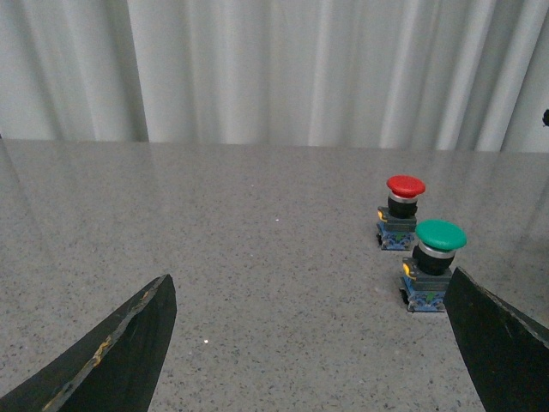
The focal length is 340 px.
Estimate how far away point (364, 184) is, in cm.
52.6
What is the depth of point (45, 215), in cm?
43.2
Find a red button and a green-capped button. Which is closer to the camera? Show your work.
Red button: at (405, 186), depth ≈ 34.1 cm
Green-capped button: at (441, 235), depth ≈ 26.5 cm
Depths: 26.5 < 34.1
Closer to the camera: green-capped button
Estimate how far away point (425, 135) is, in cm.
67.9
